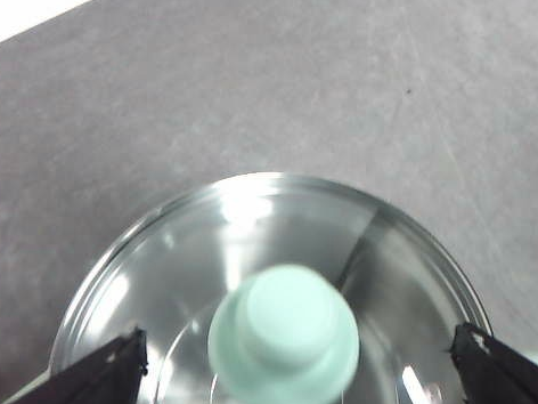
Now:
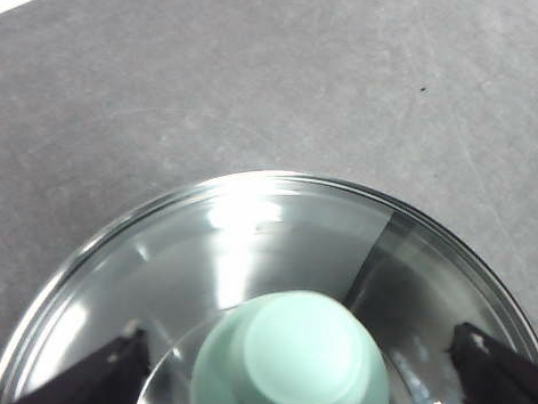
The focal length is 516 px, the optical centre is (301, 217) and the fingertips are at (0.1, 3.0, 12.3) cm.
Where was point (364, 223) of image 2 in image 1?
[351, 218]
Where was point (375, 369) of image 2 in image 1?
[347, 323]
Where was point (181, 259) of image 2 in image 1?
[199, 247]
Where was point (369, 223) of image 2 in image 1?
[356, 218]
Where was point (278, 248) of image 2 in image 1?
[277, 239]
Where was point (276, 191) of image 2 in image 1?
[274, 191]
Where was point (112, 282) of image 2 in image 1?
[147, 263]
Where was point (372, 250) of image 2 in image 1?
[358, 242]
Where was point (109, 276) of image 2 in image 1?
[145, 258]
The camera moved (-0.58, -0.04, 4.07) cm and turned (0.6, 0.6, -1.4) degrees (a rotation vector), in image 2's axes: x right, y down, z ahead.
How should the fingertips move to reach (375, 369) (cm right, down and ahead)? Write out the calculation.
Match in image 1: (347, 323)
Lens distortion: small
With the camera's turn undone = (347, 323) rotated by (-0.6, -0.6, 1.4) degrees = (339, 330)
Shift in y = 330 − 369 = -39 px
Pixels from centre = 330 − 217 = 113 px
Depth = (focal length × move down − pixels from centre × move ahead) ÷ shift = (516 × (-0.04) − 113 × 4.07) ÷ (-39) = (-20.64 − 459.91) ÷ (-39) = -480.55 ÷ (-39) = 12.3 cm
Right of the camera = (x − centre x) × depth ÷ focal length = (375 − 301) × 12.3 ÷ 516 = 1.8 cm
Down from the camera = (y − centre y) × depth ÷ focal length = (369 − 217) × 12.3 ÷ 516 = 3.6 cm
Offset = (right, down, depth) − fingertips = (1.8, 3.6, 12.3) − (0.1, 3.0, 12.3) = (1.7, 0.6, 0.0) cm
Would the fingertips close on that exact spot? yes
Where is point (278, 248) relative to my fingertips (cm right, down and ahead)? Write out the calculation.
Match in image 1: (277, 239)
Lens distortion: small
With the camera's turn undone = (277, 239) rotated by (-0.6, -0.6, 1.4) degrees = (271, 244)
Shift in x = 271 − 278 = -7 px, too small to triangulate
Depth by eye ≈ 18.9 cm
Right of the camera = (x − centre x) × depth ÷ focal length = (278 − 301) × 18.9 ÷ 516 = -0.8 cm
Down from the camera = (y − centre y) × depth ÷ focal length = (248 − 217) × 18.9 ÷ 516 = 1.1 cm
Offset = (right, down, depth) − fingertips = (-0.8, 1.1, 18.9) − (0.1, 3.0, 12.3) = (-0.9, -1.9, 6.6) cm
Would the fingertips close on that exact spot? no
